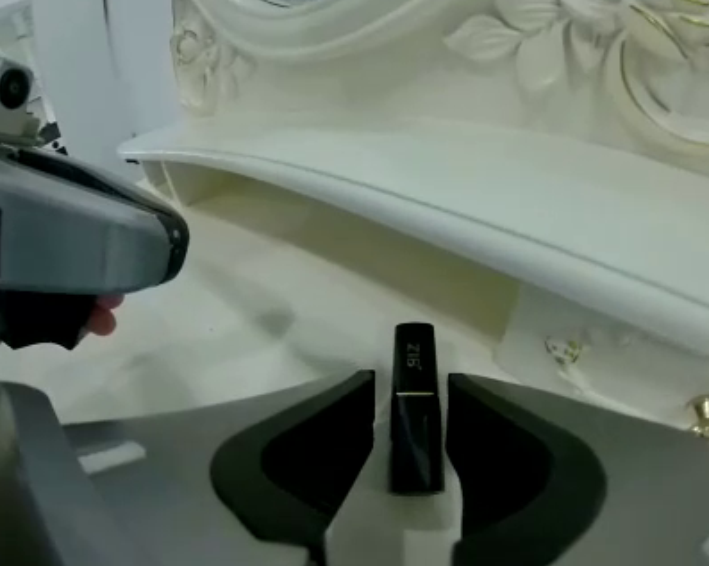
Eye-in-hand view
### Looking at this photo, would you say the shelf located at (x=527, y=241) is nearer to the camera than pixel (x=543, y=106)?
yes

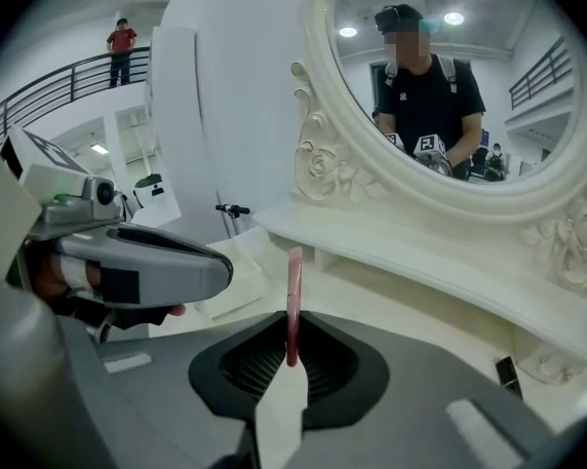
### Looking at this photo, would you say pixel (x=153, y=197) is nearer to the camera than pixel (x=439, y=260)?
no

